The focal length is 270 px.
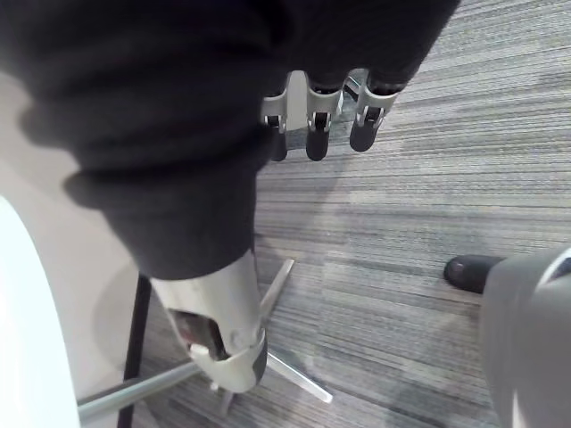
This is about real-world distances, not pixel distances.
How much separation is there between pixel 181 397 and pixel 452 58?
113.7 centimetres

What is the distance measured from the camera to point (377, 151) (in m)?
0.644

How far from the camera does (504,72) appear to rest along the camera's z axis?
543 millimetres

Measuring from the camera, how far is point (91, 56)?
0.034 metres

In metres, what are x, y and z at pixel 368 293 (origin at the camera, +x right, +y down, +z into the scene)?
(0.202, 0.154, 0.600)

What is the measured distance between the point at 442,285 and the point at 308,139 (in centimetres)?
52.3

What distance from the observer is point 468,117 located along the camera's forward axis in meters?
0.561

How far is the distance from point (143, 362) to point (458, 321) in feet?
3.090

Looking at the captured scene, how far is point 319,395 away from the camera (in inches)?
24.16

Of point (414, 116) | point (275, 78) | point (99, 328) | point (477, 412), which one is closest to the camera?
point (275, 78)

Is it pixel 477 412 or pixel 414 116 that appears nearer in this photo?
pixel 477 412

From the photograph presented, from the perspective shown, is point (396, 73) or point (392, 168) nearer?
point (396, 73)

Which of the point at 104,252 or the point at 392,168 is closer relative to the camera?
the point at 392,168

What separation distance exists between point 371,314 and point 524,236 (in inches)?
12.43

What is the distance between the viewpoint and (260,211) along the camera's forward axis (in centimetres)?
79.0

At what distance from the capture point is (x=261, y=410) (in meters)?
0.678

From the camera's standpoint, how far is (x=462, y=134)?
22.12 inches

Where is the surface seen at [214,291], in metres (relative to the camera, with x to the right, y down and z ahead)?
(-0.015, 0.016, 0.063)

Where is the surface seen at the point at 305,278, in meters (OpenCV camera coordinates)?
(0.070, 0.137, 0.683)

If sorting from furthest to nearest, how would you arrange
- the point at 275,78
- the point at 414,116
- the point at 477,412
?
the point at 414,116, the point at 477,412, the point at 275,78

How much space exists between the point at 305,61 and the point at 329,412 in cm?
71.4

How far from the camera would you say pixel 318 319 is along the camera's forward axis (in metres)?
0.647

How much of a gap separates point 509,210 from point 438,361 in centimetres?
31.6
